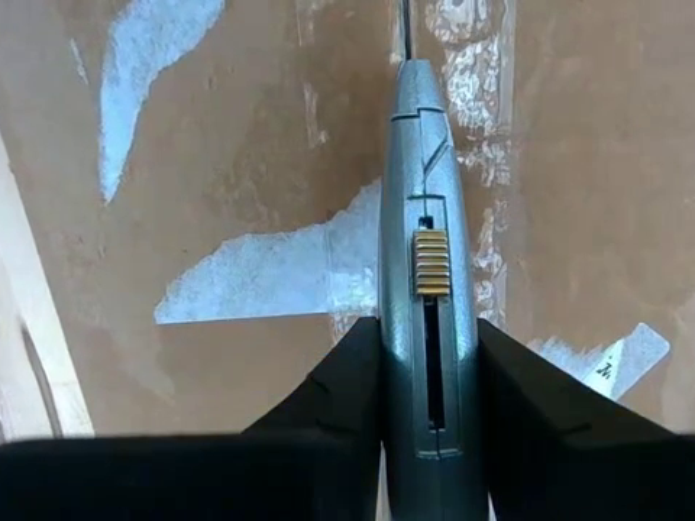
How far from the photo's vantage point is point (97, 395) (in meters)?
0.152

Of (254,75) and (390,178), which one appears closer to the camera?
(390,178)

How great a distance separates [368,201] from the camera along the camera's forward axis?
12.9cm

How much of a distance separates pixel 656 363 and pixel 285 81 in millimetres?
135

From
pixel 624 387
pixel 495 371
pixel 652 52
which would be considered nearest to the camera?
pixel 495 371

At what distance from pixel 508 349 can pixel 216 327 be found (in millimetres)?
90

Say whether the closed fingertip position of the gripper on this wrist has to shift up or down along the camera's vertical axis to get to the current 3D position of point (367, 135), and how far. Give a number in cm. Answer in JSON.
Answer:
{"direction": "up", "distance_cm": 5.2}

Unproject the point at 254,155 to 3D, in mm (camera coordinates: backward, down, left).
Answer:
(-127, -28, 24)

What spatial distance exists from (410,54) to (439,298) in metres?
0.066

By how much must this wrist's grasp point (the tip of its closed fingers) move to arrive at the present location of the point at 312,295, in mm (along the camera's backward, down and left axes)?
(-30, -8, 28)

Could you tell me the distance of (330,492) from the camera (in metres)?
0.039

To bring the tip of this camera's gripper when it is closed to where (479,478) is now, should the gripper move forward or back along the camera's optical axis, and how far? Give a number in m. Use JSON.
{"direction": "back", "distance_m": 0.028}

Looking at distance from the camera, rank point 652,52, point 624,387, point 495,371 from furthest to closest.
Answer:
point 624,387 → point 652,52 → point 495,371

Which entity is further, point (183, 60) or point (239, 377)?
point (239, 377)

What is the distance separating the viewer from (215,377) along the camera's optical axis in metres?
0.149

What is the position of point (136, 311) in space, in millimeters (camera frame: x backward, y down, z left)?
(-142, 15, 61)

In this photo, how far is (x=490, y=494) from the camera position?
0.268ft

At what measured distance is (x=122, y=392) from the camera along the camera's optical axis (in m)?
0.152

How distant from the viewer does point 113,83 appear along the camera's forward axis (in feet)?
0.400

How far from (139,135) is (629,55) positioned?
12.7 centimetres

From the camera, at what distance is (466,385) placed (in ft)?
0.269

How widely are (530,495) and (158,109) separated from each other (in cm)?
11.9

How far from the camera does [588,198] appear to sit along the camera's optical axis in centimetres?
12.4

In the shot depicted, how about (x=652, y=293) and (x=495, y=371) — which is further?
(x=652, y=293)

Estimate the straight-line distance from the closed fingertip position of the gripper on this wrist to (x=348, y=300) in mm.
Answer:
36

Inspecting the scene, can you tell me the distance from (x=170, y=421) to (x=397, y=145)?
0.384ft

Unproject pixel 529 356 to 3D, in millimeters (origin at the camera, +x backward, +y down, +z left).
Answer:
(-81, 17, -32)
